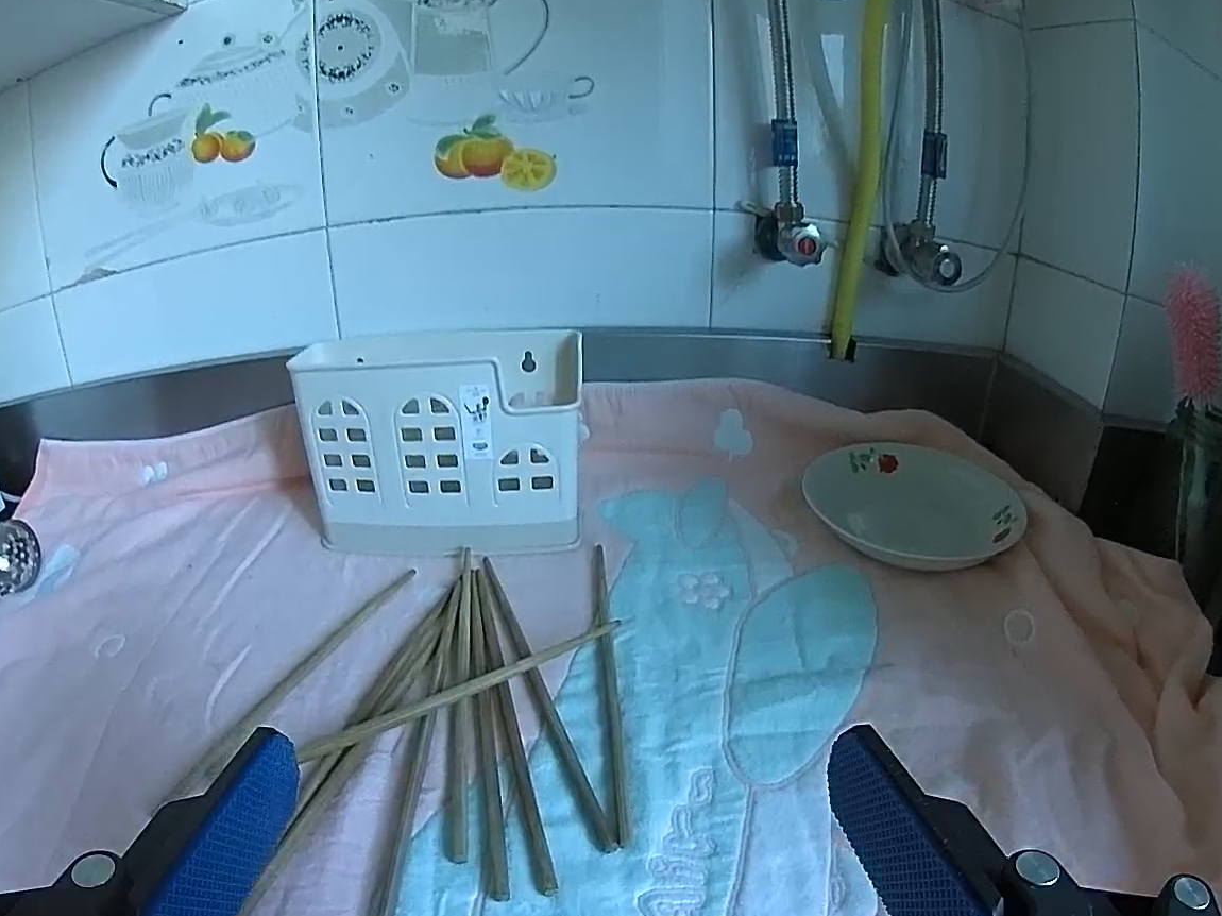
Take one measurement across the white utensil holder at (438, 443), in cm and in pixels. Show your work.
True size: about 15.7 cm
Edges: (434, 332), (439, 553)
Size in pixels = sqrt((439 - 434)^2 + (553 - 332)^2) = 221 px
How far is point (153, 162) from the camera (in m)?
0.433
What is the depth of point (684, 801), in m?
0.281
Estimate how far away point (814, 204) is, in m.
0.479
